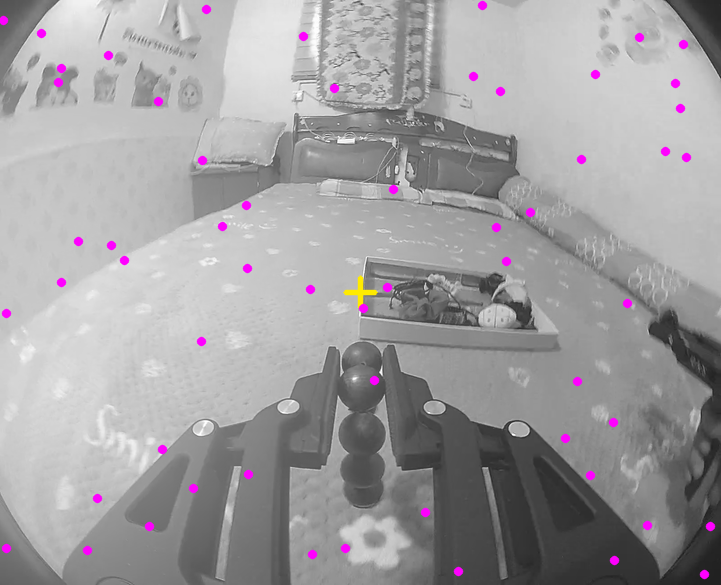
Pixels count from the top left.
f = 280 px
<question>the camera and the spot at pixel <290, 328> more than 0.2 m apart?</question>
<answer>yes</answer>
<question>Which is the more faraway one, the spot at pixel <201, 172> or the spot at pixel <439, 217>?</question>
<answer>the spot at pixel <201, 172></answer>
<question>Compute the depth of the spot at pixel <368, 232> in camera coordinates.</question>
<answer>approximately 0.90 m</answer>
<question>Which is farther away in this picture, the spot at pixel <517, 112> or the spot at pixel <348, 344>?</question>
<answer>the spot at pixel <517, 112></answer>
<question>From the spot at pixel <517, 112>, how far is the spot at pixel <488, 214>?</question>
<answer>approximately 1.14 m</answer>
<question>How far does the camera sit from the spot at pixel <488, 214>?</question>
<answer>approximately 1.58 m</answer>
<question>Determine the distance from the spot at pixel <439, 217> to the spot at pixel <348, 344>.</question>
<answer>approximately 1.09 m</answer>
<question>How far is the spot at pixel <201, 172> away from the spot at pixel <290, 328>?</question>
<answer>approximately 1.92 m</answer>
